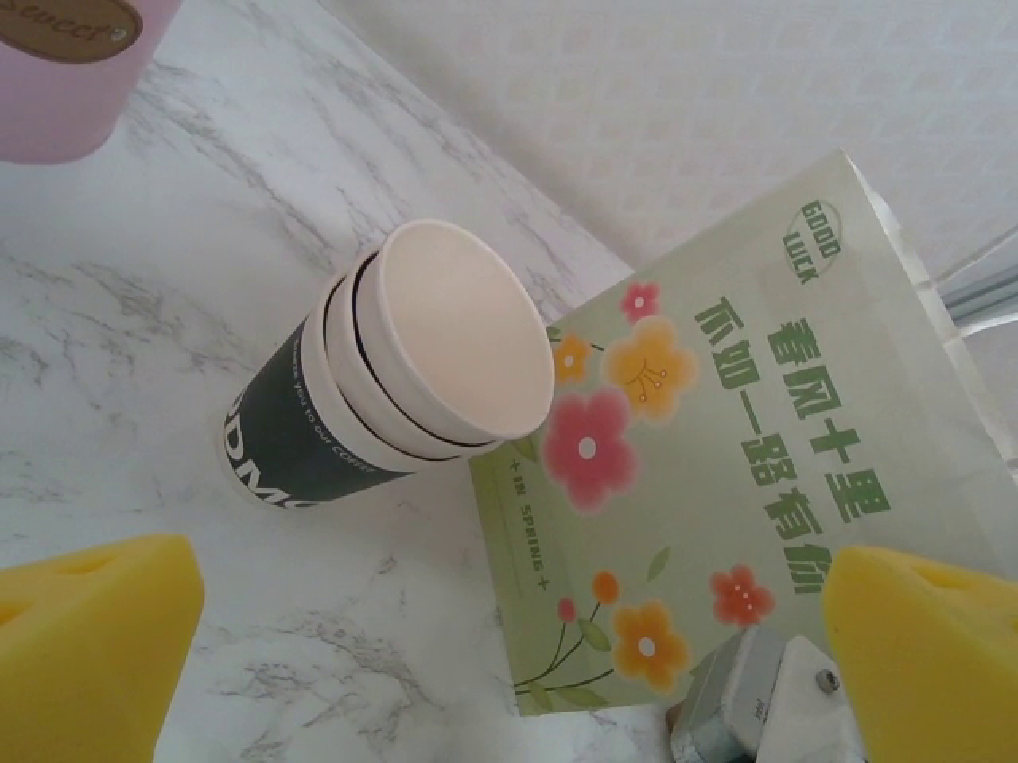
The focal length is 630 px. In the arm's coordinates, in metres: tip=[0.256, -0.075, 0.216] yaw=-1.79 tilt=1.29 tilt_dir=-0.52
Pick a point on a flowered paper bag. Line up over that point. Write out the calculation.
Flowered paper bag: at (765, 412)
Going straight down, the gripper lands at: (72, 711)
Gap right in the picture ≈ 0.173 m
Gap up in the picture ≈ 0.121 m
Picture right, in the arm's axes = (cos(yaw), sin(yaw)) = (cos(-1.79), sin(-1.79)) = (-0.217, -0.976)
Picture up, in the arm's axes = (-sin(yaw), cos(yaw)) = (0.976, -0.217)
Move = gap right * picture right + gap up * picture up = 0.173 * (-0.217, -0.976) + 0.121 * (0.976, -0.217) = (0.081, -0.195) m
Goal = tip + move = (0.256, -0.075) + (0.081, -0.195) = (0.337, -0.270) m
Length of the move = sqrt(0.081^2 + (-0.195)^2) = 0.211 m
Already lined up (within 0.02 m)? 0.211 >= 0.02, so no
